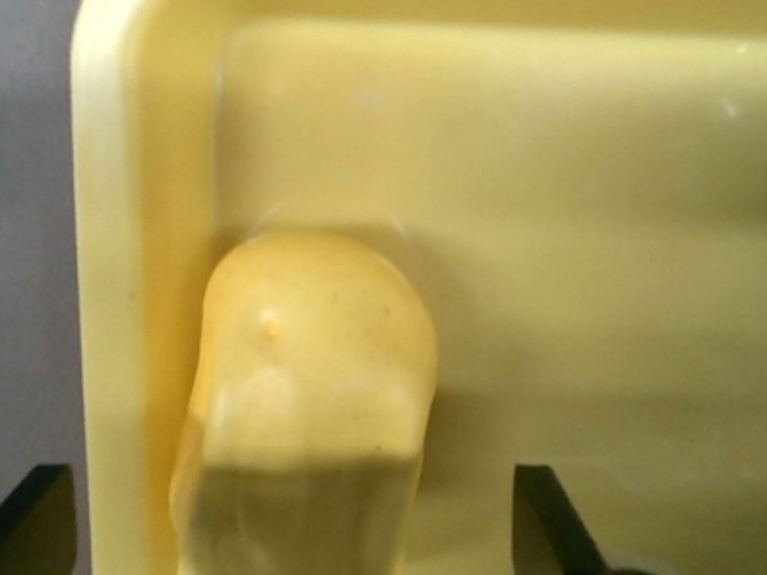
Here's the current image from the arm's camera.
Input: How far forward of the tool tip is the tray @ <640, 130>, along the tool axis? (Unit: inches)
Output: About 0.8 in, forward only.
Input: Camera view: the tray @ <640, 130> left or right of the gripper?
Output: Confirmed: right.
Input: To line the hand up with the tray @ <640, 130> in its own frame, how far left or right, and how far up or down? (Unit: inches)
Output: It's 3.2 in to the right and 3.3 in up.
